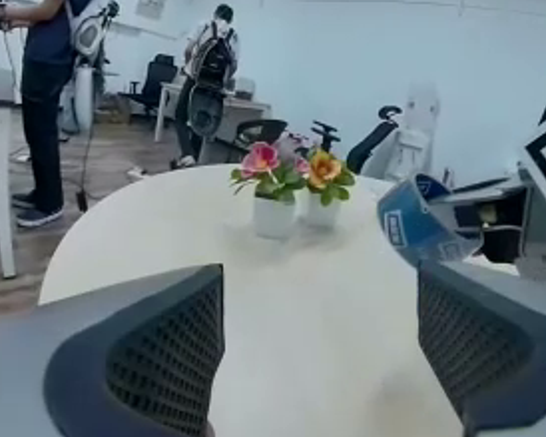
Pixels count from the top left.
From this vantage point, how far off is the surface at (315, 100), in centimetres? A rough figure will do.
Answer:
330 cm.
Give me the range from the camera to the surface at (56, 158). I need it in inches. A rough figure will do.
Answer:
64 in.
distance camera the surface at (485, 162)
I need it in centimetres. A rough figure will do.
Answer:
232 cm.
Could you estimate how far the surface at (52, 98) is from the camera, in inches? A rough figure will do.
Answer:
54 in.
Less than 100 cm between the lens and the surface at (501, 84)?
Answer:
No.
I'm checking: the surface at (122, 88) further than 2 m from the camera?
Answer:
Yes.
